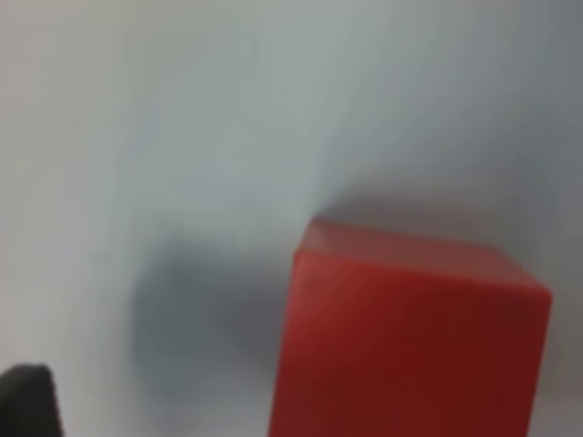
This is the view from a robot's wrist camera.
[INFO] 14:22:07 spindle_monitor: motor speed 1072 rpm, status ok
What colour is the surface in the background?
The surface is a pale grey.
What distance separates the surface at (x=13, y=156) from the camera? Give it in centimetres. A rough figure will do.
Around 14 cm.
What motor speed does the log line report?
1072 rpm
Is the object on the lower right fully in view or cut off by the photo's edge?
It is cut off by the bottom edge of the photo.
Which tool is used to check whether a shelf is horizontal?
A spirit level
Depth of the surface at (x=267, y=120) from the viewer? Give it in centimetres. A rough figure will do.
Around 14 cm.
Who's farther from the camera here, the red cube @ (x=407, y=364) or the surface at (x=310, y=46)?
The surface at (x=310, y=46).
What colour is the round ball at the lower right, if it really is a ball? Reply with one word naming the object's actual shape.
Block
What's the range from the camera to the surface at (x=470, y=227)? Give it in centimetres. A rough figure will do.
Around 14 cm.
